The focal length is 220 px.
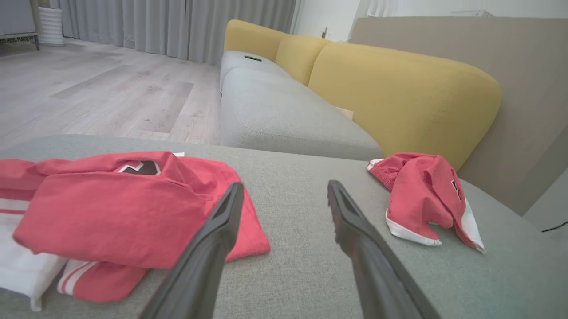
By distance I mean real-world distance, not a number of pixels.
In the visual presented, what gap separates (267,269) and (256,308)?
37mm

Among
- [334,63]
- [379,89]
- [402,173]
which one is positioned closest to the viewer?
[402,173]

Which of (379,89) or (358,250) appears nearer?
(358,250)

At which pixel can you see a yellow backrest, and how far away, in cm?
(399, 89), 82.0 cm

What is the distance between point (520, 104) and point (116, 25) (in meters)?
4.08

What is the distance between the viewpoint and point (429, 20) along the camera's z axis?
1.06m

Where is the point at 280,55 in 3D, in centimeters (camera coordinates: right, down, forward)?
(-4.9, -128.7, 243.1)

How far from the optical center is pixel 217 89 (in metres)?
2.20

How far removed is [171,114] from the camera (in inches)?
54.91

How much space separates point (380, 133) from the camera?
2.914ft

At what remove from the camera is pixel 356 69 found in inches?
43.05

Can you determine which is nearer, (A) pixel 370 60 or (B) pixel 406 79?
(B) pixel 406 79

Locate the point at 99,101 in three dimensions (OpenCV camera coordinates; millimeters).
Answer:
(-1146, -421, 1300)

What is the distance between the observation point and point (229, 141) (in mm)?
695

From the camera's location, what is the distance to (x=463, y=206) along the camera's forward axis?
13.50 inches

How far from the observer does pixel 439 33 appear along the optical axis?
1.00 meters

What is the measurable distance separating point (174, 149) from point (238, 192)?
0.34m

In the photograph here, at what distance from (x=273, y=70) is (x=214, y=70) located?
5.514 ft
